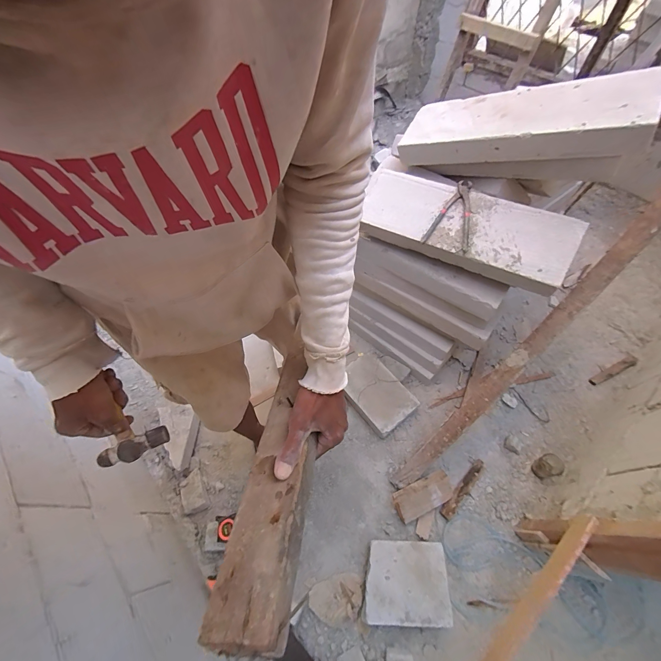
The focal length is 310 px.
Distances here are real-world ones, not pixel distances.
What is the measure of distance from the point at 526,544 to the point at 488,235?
1000 mm

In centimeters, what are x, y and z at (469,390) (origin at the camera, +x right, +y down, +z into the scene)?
(58.2, 24.9, 129.8)

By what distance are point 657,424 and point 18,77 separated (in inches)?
55.28

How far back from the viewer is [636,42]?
63.40 inches

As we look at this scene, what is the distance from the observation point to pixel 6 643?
41.5 centimetres

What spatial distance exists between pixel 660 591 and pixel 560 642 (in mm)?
447

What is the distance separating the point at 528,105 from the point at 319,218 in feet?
2.736

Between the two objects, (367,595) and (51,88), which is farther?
(367,595)

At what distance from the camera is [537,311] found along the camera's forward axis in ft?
4.935

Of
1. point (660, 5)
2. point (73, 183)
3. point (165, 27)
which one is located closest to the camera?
point (165, 27)

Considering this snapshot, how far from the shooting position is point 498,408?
4.185 feet

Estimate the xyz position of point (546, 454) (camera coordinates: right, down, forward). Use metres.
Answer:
(0.815, 0.466, 1.168)

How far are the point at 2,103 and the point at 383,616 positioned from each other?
3.955ft

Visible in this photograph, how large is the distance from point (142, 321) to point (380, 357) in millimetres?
1136

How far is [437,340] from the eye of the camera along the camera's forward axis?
1.203 meters

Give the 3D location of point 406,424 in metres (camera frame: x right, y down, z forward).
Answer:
(0.305, 0.378, 1.247)

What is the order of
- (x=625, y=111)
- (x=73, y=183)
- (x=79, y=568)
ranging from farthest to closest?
(x=625, y=111)
(x=79, y=568)
(x=73, y=183)

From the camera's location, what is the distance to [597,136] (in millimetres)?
698

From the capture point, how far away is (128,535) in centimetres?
79.1

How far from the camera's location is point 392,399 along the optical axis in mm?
1236

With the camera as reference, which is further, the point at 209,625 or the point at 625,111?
the point at 625,111

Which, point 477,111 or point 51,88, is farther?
point 477,111

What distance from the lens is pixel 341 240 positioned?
375mm
